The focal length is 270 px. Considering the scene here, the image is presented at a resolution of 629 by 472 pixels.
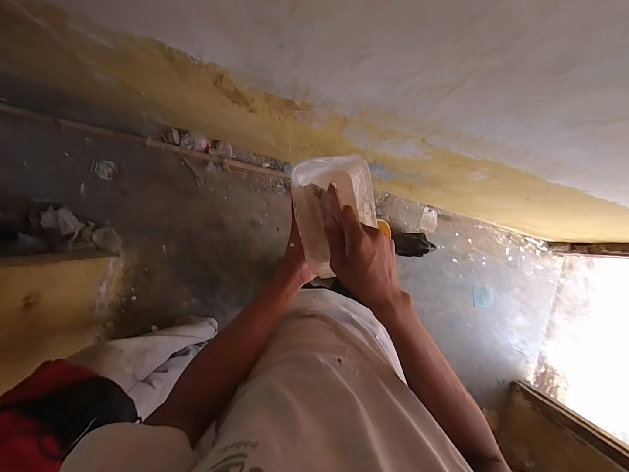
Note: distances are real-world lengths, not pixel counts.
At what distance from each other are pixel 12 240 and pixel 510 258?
97.09 inches

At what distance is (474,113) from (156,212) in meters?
1.421

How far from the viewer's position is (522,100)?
0.516 meters

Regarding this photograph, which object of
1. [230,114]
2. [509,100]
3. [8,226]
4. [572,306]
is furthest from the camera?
[572,306]

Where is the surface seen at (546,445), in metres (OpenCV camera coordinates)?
(1.121, 1.012, 1.306)

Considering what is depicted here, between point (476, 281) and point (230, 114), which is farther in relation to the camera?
point (476, 281)

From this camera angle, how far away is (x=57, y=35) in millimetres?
778

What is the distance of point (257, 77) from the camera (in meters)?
0.704

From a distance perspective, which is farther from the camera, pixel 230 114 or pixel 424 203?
pixel 424 203

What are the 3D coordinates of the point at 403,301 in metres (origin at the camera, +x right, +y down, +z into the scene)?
(0.113, 0.084, 0.345)

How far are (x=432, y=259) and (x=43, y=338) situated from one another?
5.727 feet

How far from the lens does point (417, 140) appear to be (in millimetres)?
778

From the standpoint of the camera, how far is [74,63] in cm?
101.8

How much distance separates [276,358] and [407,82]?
22.36 inches

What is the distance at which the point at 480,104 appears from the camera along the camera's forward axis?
57.1 cm

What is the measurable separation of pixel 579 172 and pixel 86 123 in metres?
1.977

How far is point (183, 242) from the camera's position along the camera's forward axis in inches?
56.53

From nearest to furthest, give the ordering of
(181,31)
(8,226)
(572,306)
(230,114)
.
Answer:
1. (181,31)
2. (230,114)
3. (8,226)
4. (572,306)

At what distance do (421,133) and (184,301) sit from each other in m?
1.360

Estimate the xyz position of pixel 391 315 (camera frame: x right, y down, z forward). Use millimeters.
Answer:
(97, 99, 337)

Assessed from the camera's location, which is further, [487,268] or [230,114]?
[487,268]

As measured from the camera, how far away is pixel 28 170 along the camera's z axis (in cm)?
133.5

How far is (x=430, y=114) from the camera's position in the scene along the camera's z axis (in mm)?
650
